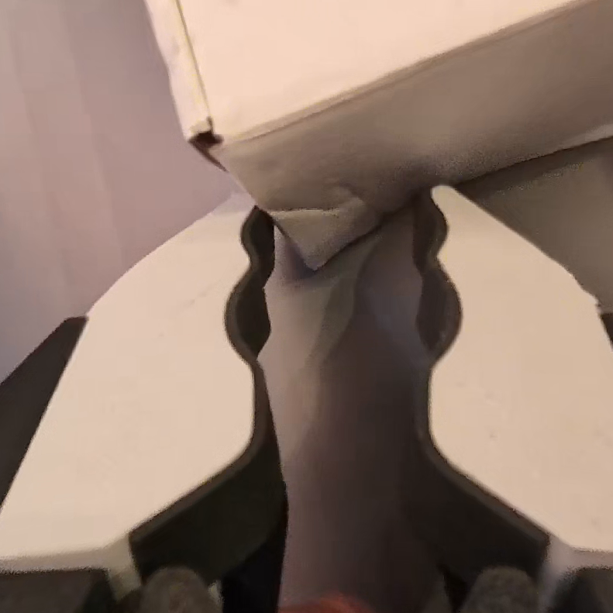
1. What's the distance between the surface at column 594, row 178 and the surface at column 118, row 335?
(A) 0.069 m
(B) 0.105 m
B
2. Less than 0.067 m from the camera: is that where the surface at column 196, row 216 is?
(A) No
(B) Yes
A
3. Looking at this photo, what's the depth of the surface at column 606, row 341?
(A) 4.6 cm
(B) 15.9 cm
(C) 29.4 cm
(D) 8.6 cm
D
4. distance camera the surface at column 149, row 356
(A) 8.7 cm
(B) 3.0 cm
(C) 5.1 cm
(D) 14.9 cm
A
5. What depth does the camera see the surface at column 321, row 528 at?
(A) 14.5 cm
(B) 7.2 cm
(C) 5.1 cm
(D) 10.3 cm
A
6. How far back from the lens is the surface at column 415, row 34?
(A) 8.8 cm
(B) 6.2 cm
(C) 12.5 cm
A
